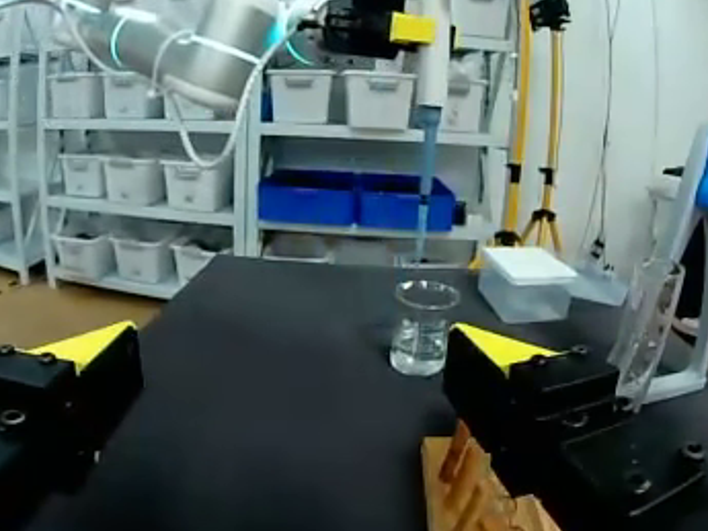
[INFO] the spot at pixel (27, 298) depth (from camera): 1.88 metres.
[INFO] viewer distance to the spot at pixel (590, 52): 2.07 metres.
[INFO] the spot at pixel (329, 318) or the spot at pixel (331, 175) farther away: The spot at pixel (331, 175).
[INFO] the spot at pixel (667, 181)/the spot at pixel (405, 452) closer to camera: The spot at pixel (405, 452).
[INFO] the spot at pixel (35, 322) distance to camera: 1.69 metres.
